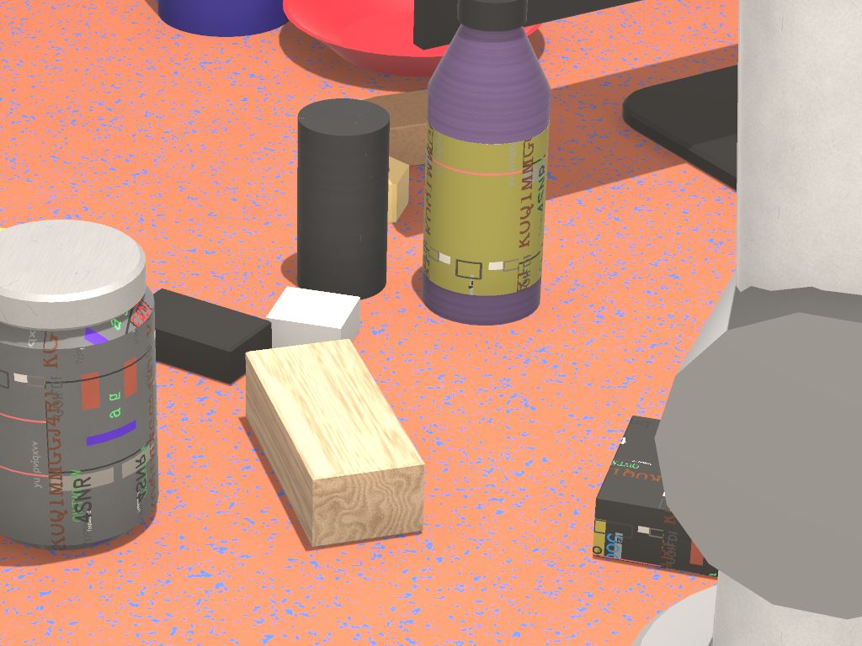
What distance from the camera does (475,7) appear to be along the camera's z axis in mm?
1181

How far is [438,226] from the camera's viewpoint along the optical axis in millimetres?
1224

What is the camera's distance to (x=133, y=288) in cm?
103.1

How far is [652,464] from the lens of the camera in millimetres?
1081

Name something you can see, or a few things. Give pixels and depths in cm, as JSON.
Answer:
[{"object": "cylinder", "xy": [343, 197], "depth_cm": 122.9}, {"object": "block", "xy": [334, 442], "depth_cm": 107.9}]

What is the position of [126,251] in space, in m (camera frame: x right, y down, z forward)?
(-0.115, -0.027, 1.045)

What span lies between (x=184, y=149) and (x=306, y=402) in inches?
12.59

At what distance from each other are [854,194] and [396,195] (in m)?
0.522

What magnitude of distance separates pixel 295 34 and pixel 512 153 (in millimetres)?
361

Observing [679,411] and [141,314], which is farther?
[141,314]

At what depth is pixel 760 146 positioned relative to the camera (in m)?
0.833

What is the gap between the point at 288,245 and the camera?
1.302 metres

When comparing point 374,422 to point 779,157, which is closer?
point 779,157

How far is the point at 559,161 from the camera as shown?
1393 mm

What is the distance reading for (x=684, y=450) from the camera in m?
0.856

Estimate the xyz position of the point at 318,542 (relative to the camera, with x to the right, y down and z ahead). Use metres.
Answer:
(-0.043, 0.085, 1.071)

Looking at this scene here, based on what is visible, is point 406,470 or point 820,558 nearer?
point 820,558

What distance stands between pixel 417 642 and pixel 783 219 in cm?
26.2
